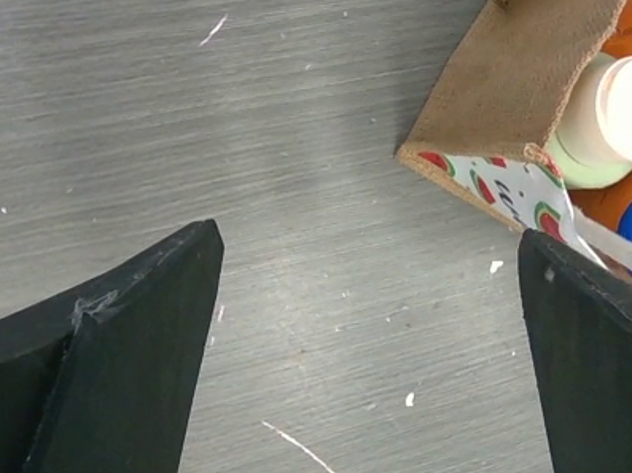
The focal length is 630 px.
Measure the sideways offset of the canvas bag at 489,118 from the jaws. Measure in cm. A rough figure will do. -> 6 cm to the right
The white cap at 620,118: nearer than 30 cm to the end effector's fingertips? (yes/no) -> yes
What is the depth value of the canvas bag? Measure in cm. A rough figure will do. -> about 32 cm
